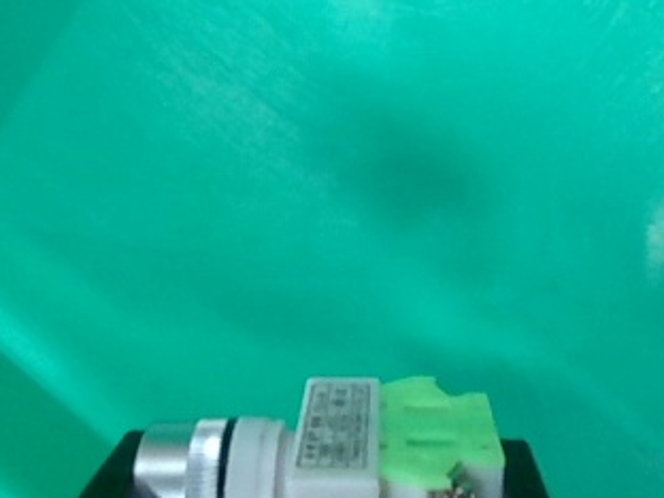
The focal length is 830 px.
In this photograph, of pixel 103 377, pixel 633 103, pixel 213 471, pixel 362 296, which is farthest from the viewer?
pixel 103 377

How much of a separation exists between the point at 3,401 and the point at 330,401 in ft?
0.385

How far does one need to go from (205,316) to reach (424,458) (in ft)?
0.305

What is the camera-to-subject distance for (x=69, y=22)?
20.1 cm

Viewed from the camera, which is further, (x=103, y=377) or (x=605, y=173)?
(x=103, y=377)

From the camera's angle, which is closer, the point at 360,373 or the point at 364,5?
the point at 364,5

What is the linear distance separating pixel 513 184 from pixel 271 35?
0.066 meters

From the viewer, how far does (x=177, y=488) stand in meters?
0.138

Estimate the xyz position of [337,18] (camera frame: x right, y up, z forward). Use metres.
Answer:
(0.001, 0.053, 0.185)

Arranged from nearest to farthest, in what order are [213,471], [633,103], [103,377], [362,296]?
[213,471], [633,103], [362,296], [103,377]

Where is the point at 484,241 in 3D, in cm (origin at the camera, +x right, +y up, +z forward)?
(3.6, 0.2, 19.2)

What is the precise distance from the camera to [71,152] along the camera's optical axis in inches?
8.34

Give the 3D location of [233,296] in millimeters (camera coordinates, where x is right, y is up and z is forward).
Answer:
(-25, -12, 212)

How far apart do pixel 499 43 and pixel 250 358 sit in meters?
0.101

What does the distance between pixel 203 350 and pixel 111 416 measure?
0.118 feet

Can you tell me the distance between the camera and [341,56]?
187 millimetres

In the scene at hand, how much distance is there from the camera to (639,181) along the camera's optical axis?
17.9cm

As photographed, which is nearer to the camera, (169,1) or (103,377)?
(169,1)

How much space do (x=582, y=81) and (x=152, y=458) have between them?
0.116m

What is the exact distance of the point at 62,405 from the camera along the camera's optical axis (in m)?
0.235

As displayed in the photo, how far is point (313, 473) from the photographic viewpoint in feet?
0.427

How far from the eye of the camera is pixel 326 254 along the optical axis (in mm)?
202

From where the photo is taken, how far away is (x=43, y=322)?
0.230m
